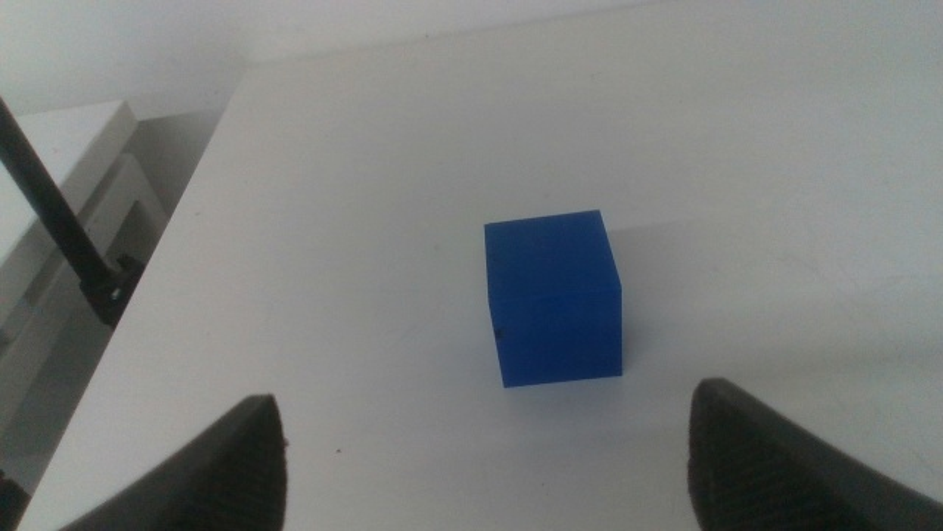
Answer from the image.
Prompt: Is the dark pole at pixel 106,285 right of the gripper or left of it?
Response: left

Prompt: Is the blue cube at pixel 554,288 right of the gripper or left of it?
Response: right

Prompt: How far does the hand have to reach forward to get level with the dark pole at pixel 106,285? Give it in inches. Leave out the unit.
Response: 12

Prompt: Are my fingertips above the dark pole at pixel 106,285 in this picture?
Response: no

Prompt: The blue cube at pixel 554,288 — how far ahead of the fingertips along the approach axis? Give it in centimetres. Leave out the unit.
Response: 12

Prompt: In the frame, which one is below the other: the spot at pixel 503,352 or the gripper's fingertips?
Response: the gripper's fingertips

